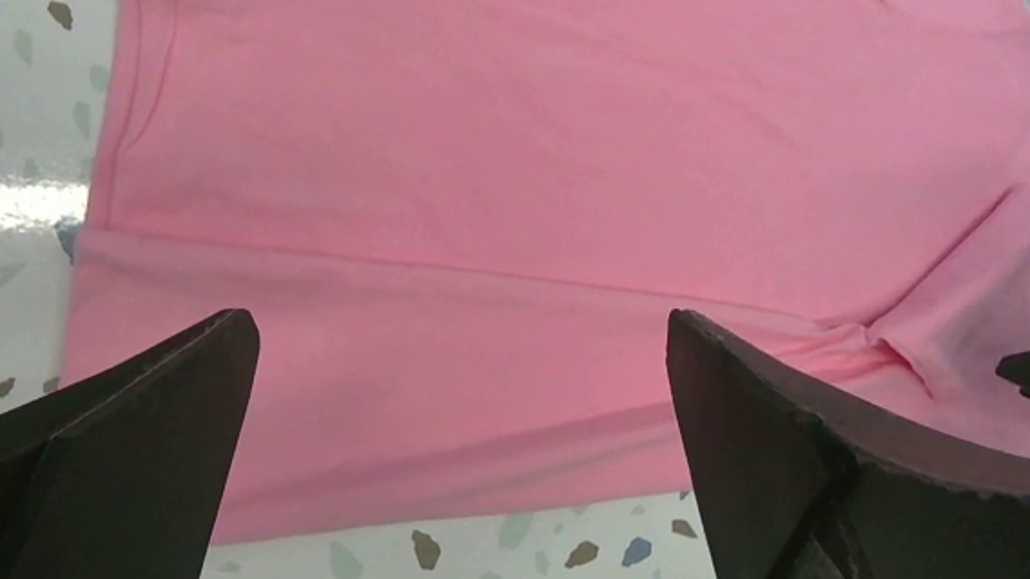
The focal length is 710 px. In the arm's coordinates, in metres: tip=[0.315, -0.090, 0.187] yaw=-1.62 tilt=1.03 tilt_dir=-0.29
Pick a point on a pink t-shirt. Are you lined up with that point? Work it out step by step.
Pink t-shirt: pixel (472, 102)
Where the gripper would land if lowered vertically: (323, 315)
Error right in the picture ≈ 0.068 m
Error up in the picture ≈ 0.104 m
Picture right, in the arm's axes = (cos(yaw), sin(yaw)) = (cos(-1.62), sin(-1.62)) = (-0.049, -0.999)
Picture up, in the arm's axes = (-sin(yaw), cos(yaw)) = (0.999, -0.049)
Move = error right × picture right + error up × picture up = 0.068 × (-0.049, -0.999) + 0.104 × (0.999, -0.049) = (0.101, -0.073) m
Goal = tip + move = (0.315, -0.090) + (0.101, -0.073) = (0.416, -0.163) m
Length of the move = √(0.101² + (-0.073)²) = 0.125 m
Lined up (within 0.02 m)? 0.125 ≥ 0.02, so no
